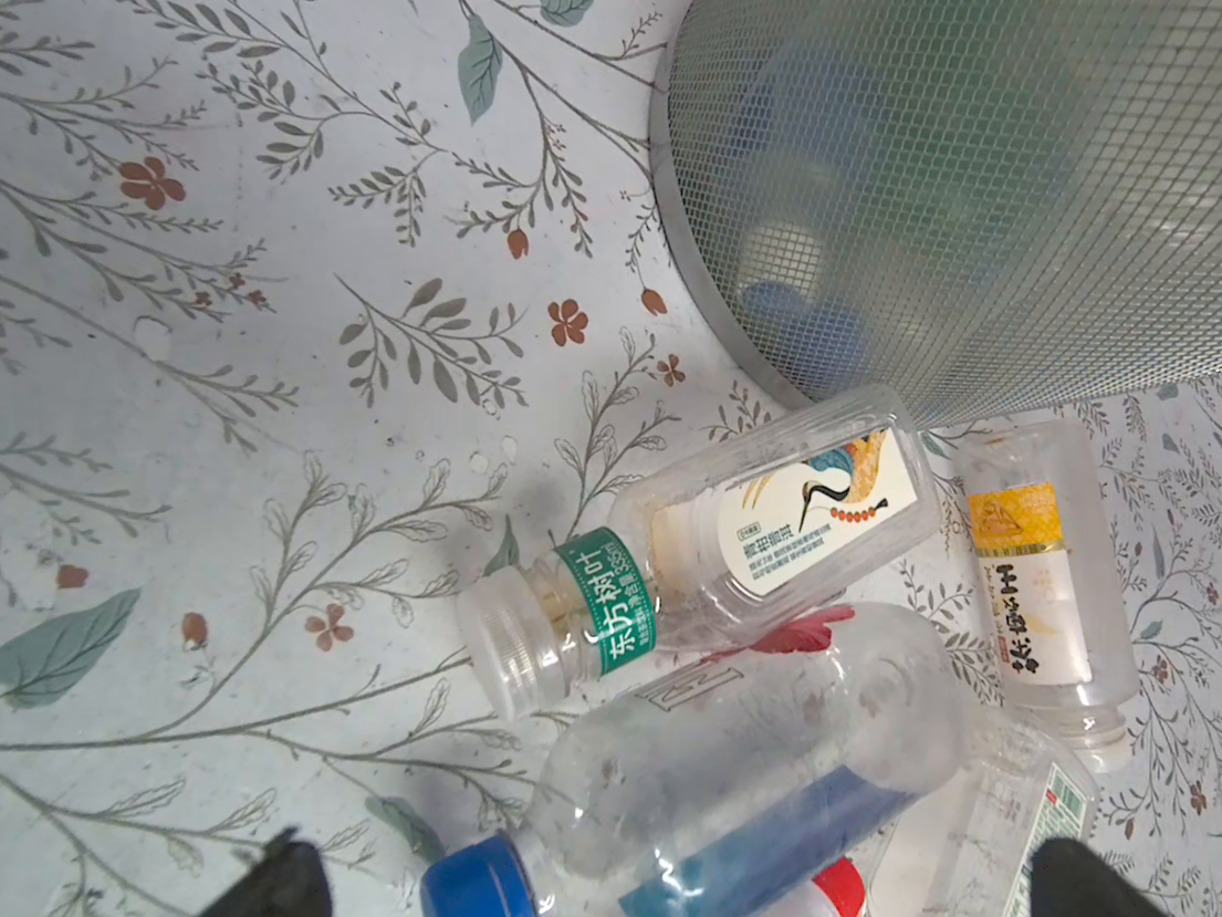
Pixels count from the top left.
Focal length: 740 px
> Range to the blue-capped bottle at x=718, y=784? (Unit: centimeters)
20.3 cm from the camera.
> The white-capped bottle at x=747, y=531 — how long is it? (Unit: centimeters)
16.0 cm end to end.
> Please determine how far apart the blue-capped bottle at x=718, y=784 and the white-capped bottle at x=747, y=531 are. (Unit: centimeters)
I'd say 6.8 cm.
